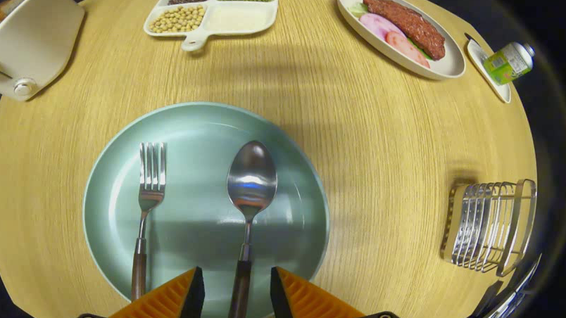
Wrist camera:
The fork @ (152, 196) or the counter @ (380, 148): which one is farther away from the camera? The counter.
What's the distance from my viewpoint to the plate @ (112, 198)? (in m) 0.169 metres.
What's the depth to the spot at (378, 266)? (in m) 0.197 metres.
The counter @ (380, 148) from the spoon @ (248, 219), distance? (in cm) 14.9 centimetres.
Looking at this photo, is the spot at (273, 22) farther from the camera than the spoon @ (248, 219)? Yes.
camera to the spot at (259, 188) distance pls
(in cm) 18.0 centimetres.
